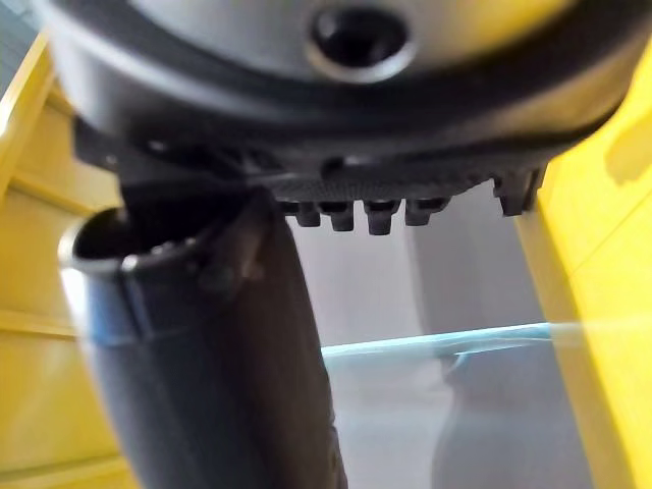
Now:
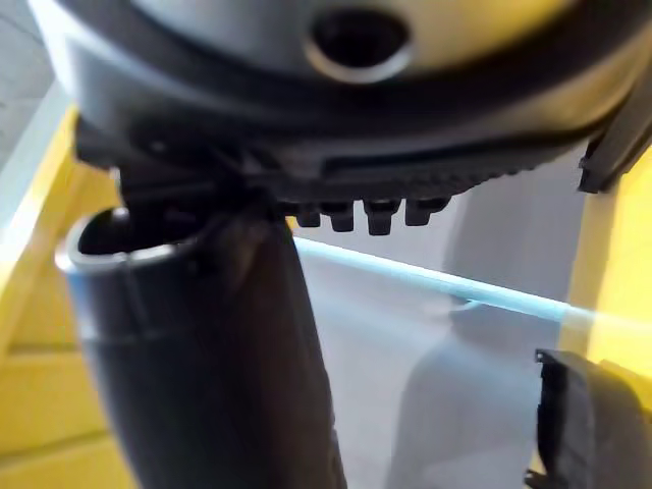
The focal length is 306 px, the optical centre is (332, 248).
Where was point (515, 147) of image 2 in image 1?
on the gripper
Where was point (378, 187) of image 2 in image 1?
on the gripper
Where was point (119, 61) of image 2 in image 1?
moved
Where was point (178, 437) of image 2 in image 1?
on the gripper
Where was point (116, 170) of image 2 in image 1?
on the gripper
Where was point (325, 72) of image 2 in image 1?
moved
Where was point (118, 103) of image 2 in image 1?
on the gripper
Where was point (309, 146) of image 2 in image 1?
moved
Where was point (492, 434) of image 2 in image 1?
out of view
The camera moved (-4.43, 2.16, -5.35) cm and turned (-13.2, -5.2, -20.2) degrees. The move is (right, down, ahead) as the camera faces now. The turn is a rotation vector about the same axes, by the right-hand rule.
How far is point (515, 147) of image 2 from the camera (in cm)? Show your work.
Match in image 1: it moves with the camera, so can't triangulate
Depth by eye ≈ 6.0 cm
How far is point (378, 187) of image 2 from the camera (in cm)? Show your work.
Match in image 1: it moves with the camera, so can't triangulate
Depth by eye ≈ 7.5 cm
